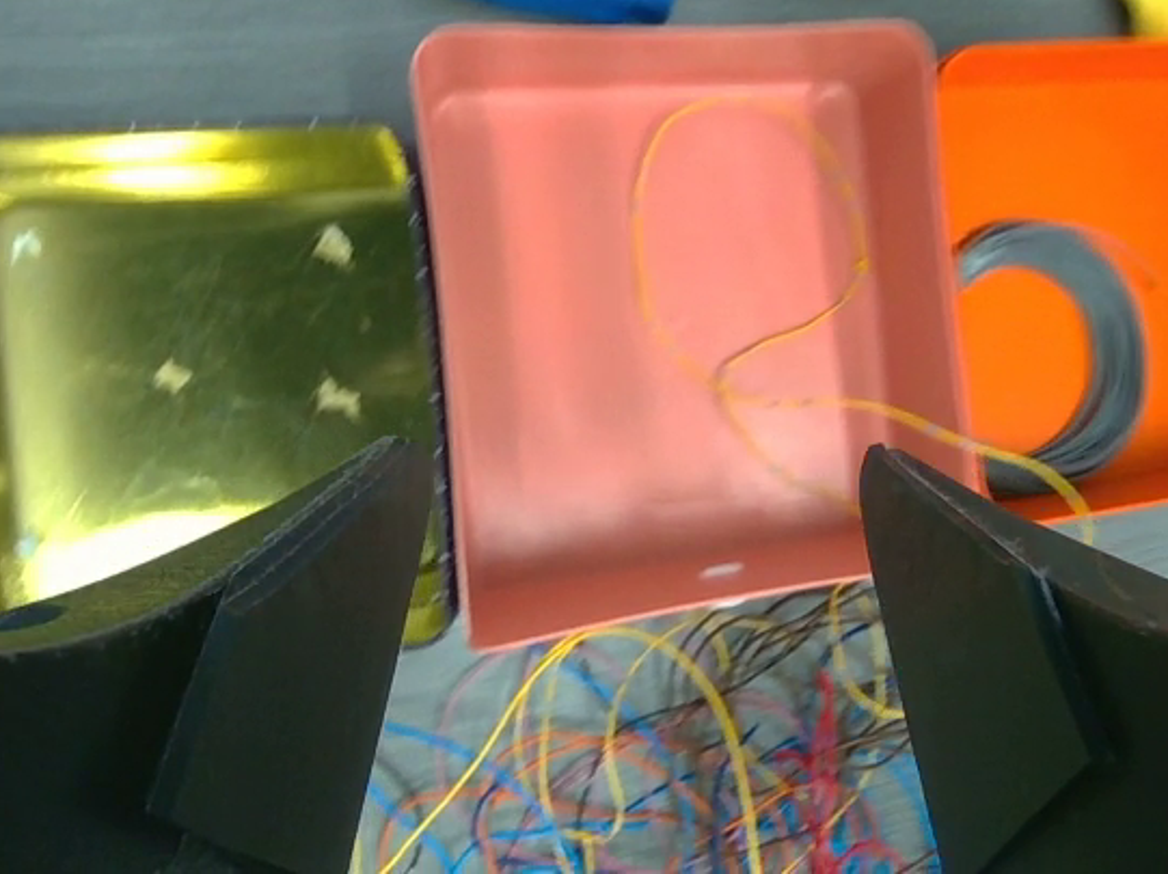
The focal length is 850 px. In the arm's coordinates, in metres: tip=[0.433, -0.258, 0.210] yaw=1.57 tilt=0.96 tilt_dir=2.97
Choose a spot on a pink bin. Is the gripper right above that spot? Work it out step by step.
Pink bin: pixel (683, 301)
Spot straight below the gripper: (538, 437)
Offset right in the image ≈ 0.058 m
Offset up in the image ≈ 0.054 m
Image right, in the arm's axes = (cos(yaw), sin(yaw)) = (cos(1.57), sin(1.57)) = (0.001, 1.000)
Image up, in the arm's axes = (-sin(yaw), cos(yaw)) = (-1.000, 0.001)
Move = offset right × image right + offset up × image up = 0.058 × (0.001, 1.000) + 0.054 × (-1.000, 0.001) = (-0.054, 0.058) m
Goal = tip + move = (0.433, -0.258) + (-0.054, 0.058) = (0.379, -0.200) m
Length of the move = √((-0.054)² + 0.058²) = 0.079 m
Lined up (within 0.02 m)? 0.079 ≥ 0.02, so no
